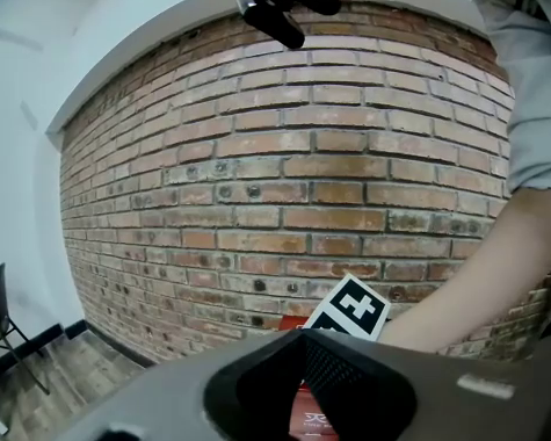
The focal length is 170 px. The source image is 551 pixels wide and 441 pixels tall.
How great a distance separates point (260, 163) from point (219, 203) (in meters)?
0.15

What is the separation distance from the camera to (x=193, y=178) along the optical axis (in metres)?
0.47

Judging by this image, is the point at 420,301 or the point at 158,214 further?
the point at 158,214

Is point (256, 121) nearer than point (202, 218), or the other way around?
point (256, 121)

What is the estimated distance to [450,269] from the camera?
0.31 m

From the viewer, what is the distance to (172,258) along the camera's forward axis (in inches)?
20.06

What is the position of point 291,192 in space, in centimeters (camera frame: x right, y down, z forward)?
(3.7, -6.6, 40.3)

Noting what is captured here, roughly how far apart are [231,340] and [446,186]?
0.76m

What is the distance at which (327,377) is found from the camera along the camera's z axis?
0.215 ft

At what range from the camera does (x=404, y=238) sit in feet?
1.13

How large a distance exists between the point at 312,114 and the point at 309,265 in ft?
1.18

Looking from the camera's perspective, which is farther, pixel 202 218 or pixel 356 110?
pixel 202 218

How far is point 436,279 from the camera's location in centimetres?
32.2

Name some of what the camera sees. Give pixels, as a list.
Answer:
- box (316, 421)

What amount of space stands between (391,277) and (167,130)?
0.75 m

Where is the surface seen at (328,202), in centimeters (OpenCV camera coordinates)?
(11.9, -4.2, 38.4)

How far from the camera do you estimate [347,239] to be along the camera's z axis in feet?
1.24

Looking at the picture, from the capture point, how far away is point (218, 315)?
0.49 meters
